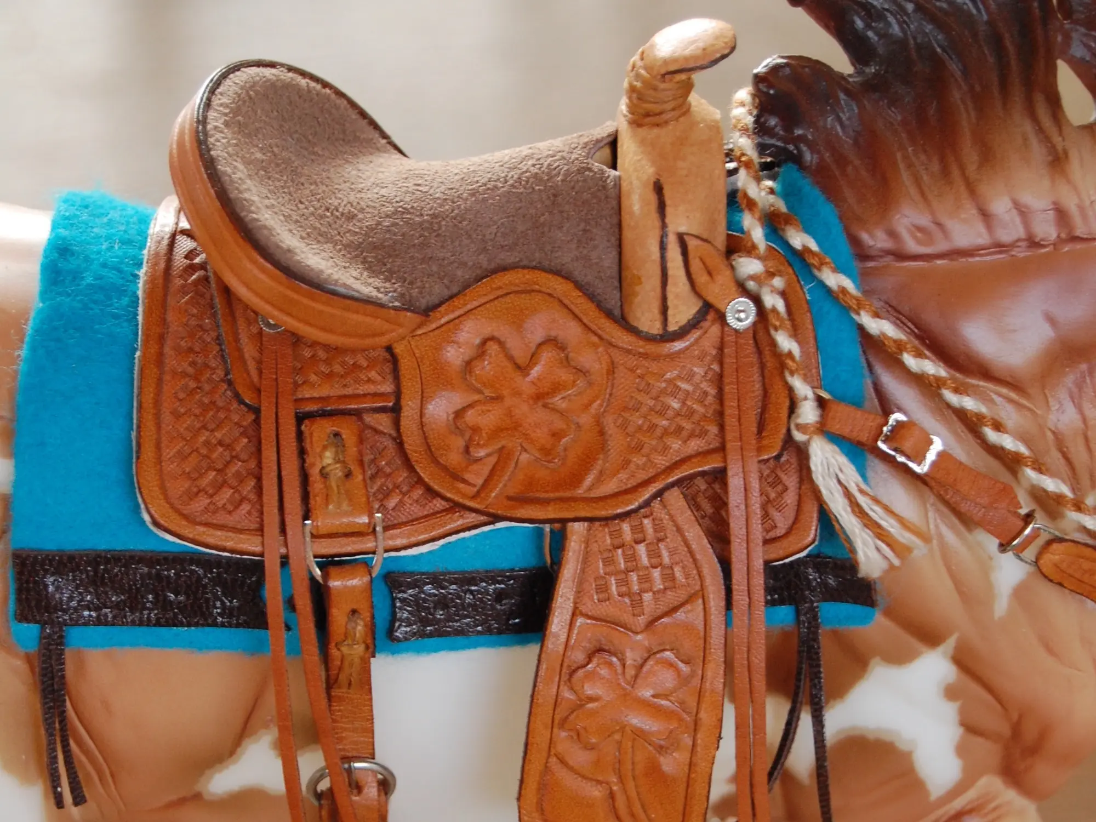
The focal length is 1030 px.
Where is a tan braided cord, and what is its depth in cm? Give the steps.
Position in the image: (806, 428)
Edges: (734, 100), (879, 573)
Size in the image = sqrt((879 - 734)^2 + (573 - 100)^2) = 495 px
True size ≈ 5.0 cm
Depth = focal length * true size / size in the image = 1030 * 5.0 / 495 = 10.4 cm
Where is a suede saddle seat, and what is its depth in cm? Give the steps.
Position in the image: (378, 208)
Edges: (174, 175), (618, 244)
Size in the image = sqrt((618 - 174)^2 + (244 - 175)^2) = 449 px
True size ≈ 4.6 cm
Depth = focal length * true size / size in the image = 1030 * 4.6 / 449 = 10.6 cm
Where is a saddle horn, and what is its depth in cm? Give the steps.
Position in the image: (669, 170)
Edges: (654, 332), (685, 21)
Size in the image = sqrt((685 - 654)^2 + (332 - 21)^2) = 313 px
True size ≈ 3.1 cm
Depth = focal length * true size / size in the image = 1030 * 3.1 / 313 = 10.2 cm
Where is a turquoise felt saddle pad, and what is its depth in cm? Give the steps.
Position in the image: (103, 423)
Edges: (17, 429), (859, 403)
Size in the image = sqrt((859 - 17)^2 + (429 - 403)^2) = 842 px
True size ≈ 8.5 cm
Depth = focal length * true size / size in the image = 1030 * 8.5 / 842 = 10.4 cm
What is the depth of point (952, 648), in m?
0.11
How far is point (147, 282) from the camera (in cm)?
10.5
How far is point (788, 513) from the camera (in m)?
0.11
